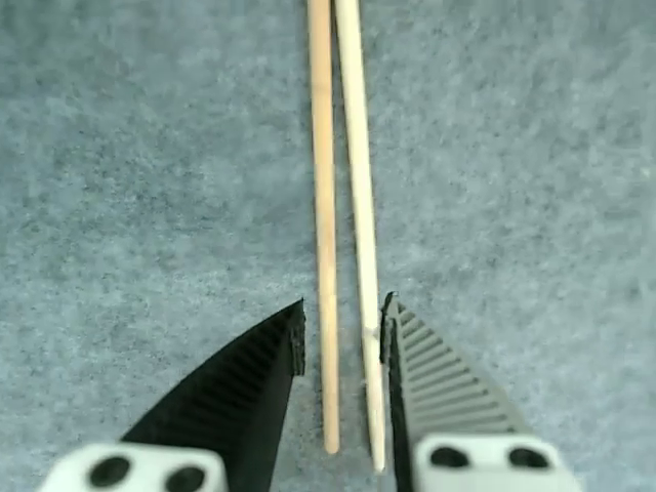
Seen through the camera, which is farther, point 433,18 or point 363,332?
point 363,332

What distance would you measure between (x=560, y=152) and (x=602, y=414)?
10.0cm

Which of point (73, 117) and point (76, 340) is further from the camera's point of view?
point (76, 340)

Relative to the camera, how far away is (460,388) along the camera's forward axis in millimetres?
90

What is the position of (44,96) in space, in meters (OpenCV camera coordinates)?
(-0.080, -0.042, 0.131)

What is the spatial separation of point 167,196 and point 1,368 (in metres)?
0.098

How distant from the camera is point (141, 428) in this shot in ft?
0.266

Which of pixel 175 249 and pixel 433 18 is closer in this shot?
pixel 433 18

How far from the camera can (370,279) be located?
0.147 meters

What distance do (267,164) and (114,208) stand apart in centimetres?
5.0

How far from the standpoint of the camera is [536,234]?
141 millimetres

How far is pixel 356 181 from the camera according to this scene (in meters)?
0.134

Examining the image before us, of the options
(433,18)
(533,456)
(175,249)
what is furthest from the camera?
(175,249)

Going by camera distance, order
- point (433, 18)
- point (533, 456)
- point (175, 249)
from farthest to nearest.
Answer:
point (175, 249) > point (433, 18) > point (533, 456)

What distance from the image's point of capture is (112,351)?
6.49 inches

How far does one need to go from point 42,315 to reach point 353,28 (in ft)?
0.451

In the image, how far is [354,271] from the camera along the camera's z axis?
0.149 m

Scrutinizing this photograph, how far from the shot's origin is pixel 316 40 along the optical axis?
4.75 inches

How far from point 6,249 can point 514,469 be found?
0.518 feet

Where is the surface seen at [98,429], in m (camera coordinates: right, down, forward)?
(-0.089, 0.072, 0.180)

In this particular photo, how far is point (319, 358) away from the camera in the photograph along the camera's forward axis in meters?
0.163

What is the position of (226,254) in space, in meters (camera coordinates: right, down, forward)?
(-0.033, 0.003, 0.148)

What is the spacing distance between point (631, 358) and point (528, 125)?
0.091m
